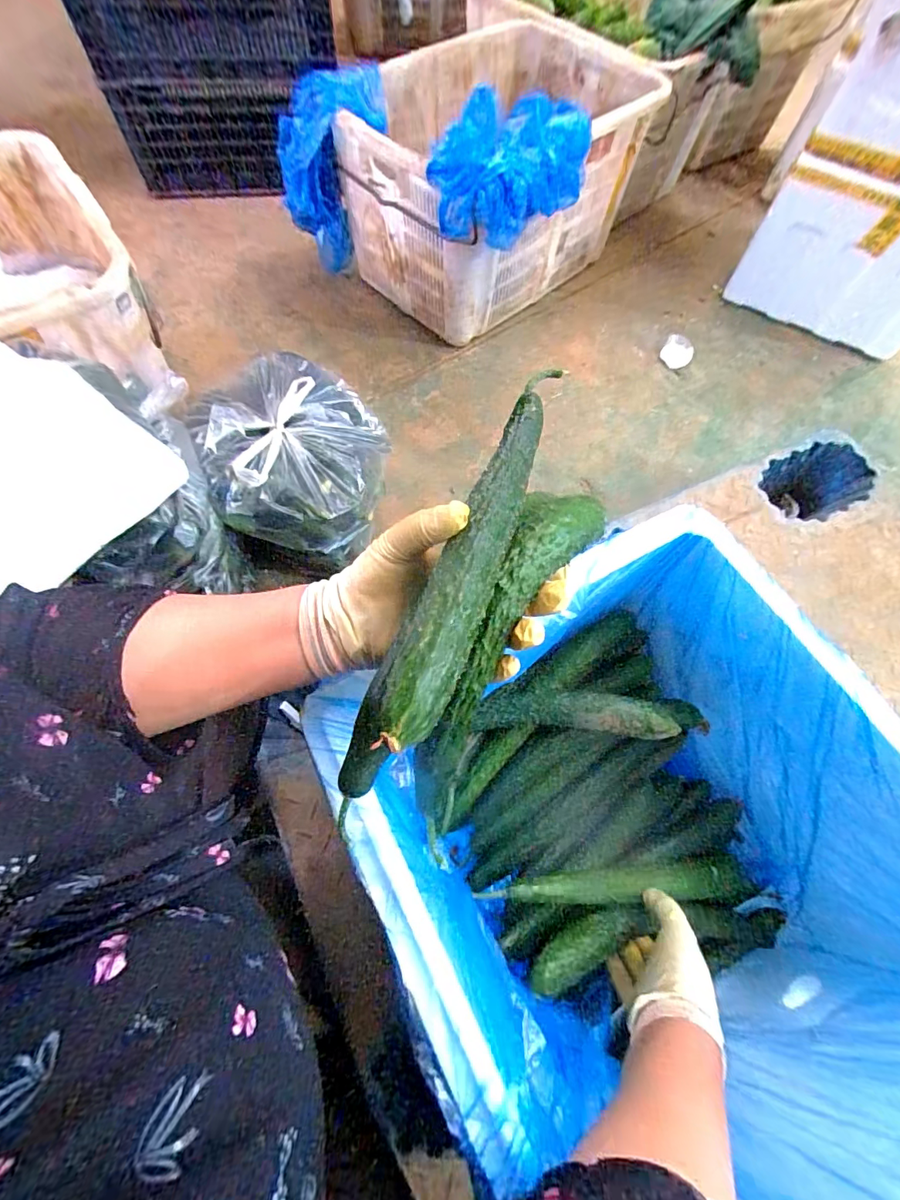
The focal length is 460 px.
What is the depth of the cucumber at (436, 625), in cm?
25.8
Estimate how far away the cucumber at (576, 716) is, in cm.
46.8
